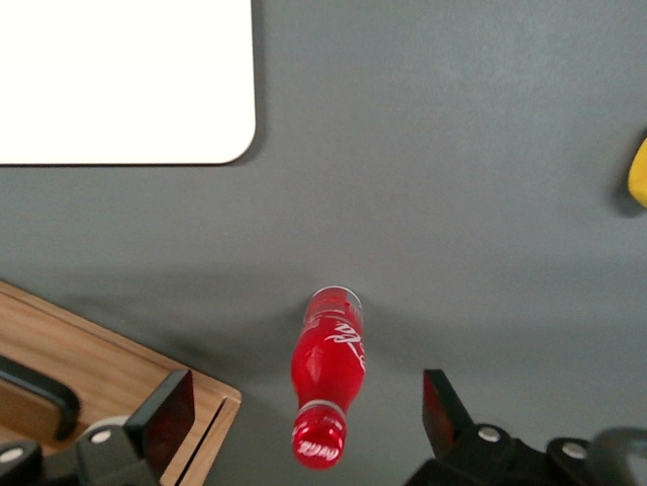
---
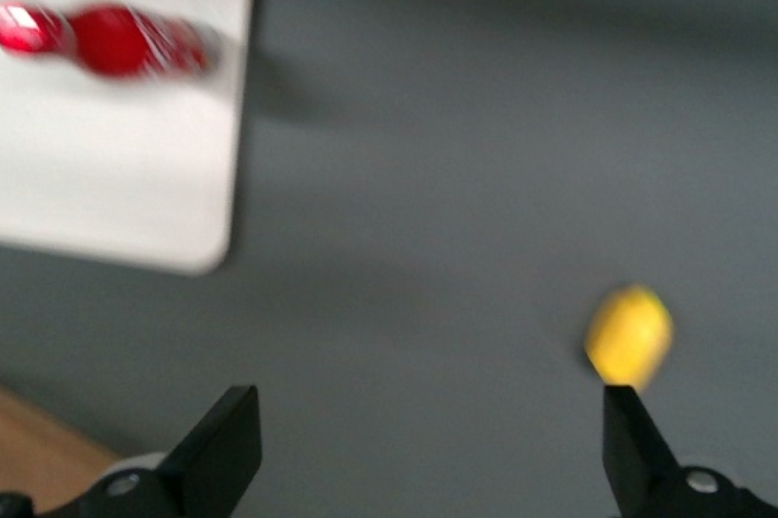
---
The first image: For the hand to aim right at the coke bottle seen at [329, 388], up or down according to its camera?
down
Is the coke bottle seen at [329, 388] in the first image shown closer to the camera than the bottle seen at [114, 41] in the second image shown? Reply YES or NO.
YES
